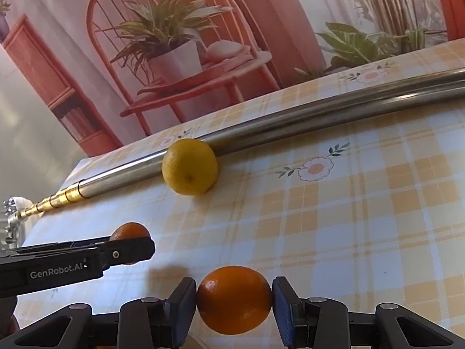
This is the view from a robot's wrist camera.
For the larger orange @ [233, 299] to reach the lemon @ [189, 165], which vertical direction in the image does it need to move? up
Assess: is the lemon too wide for a finger spread of 100 mm? (yes/no) no
The lemon is fixed in place. Closer to the camera or farther from it: which way does the larger orange @ [233, 299] have to go to reach it? farther
